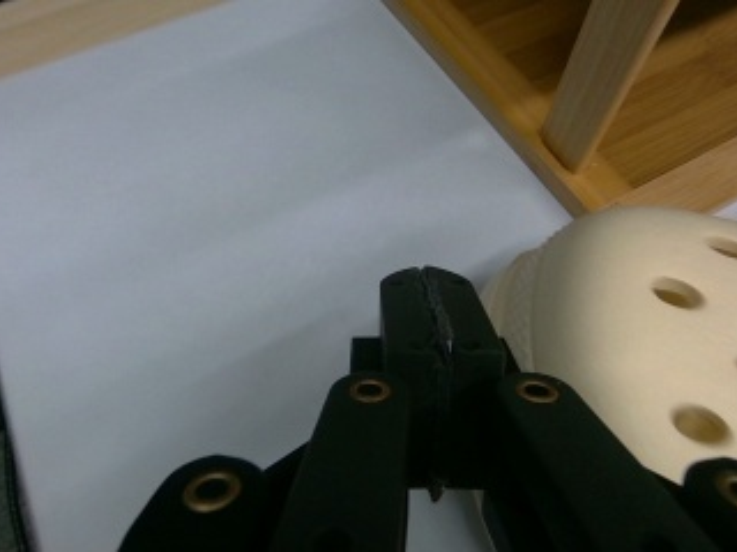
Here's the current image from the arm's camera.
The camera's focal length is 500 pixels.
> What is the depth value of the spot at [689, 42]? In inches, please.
8.3 inches
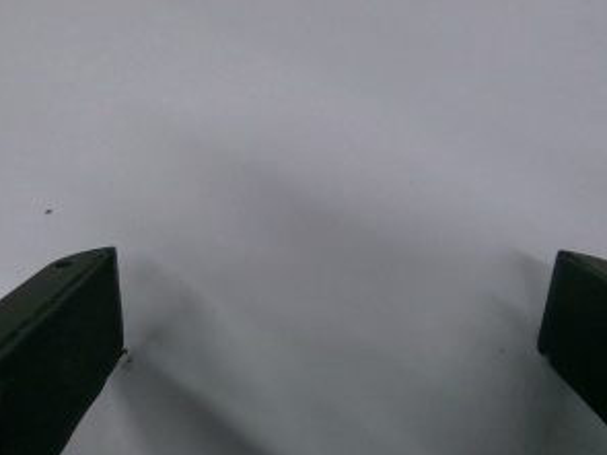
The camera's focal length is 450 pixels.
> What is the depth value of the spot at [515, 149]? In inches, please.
5.3 inches
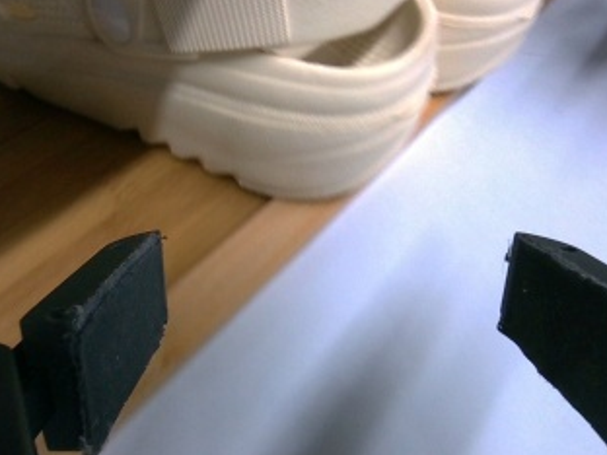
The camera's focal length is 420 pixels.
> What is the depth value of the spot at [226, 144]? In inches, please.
5.9 inches
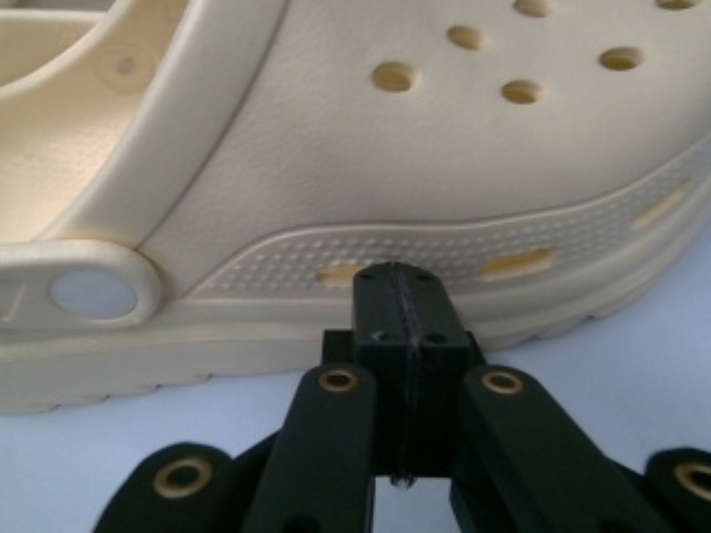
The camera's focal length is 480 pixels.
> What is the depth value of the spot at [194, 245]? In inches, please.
3.8 inches
